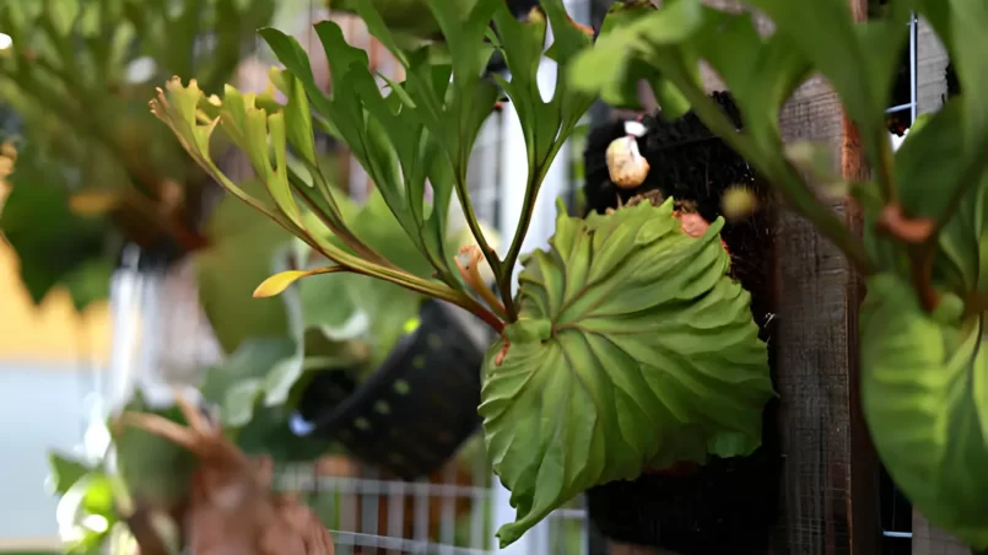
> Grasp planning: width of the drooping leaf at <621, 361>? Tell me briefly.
118 millimeters, roughly.
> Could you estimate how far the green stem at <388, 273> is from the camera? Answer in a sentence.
That's 574 millimeters.
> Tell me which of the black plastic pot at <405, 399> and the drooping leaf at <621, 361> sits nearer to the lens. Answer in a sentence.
The drooping leaf is the nearer one.
